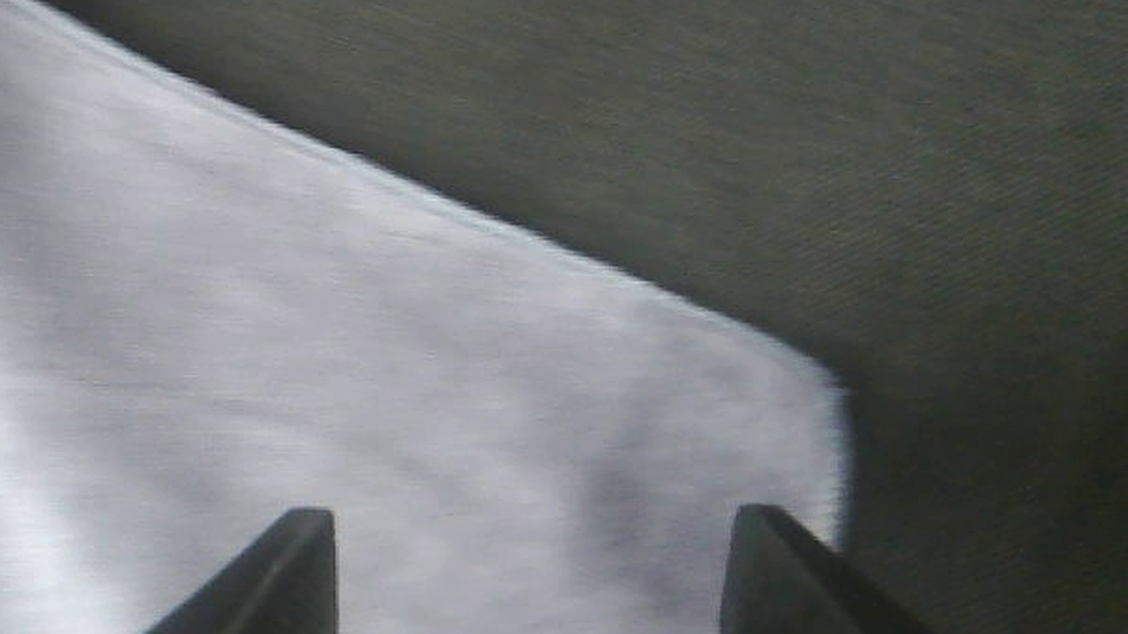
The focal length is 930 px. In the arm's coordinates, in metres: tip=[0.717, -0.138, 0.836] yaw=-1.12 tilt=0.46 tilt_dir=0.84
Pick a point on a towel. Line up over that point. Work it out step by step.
Towel: pixel (400, 460)
Spot straight below the gripper: (592, 501)
Offset right in the image ≈ -0.044 m
Offset up in the image ≈ 0.008 m
Image right, in the arm's axes = (cos(yaw), sin(yaw)) = (cos(-1.12), sin(-1.12)) = (0.436, -0.900)
Image up, in the arm's axes = (-sin(yaw), cos(yaw)) = (0.900, 0.436)
Move = offset right × image right + offset up × image up = -0.044 × (0.436, -0.900) + 0.008 × (0.900, 0.436) = (-0.012, 0.043) m
New position = tip + move = (0.717, -0.138) + (-0.012, 0.043) = (0.705, -0.095) m
Length of the move = √((-0.012)² + 0.043²) = 0.045 m
Lined up already (within 0.02 m)? 0.045 ≥ 0.02, so no
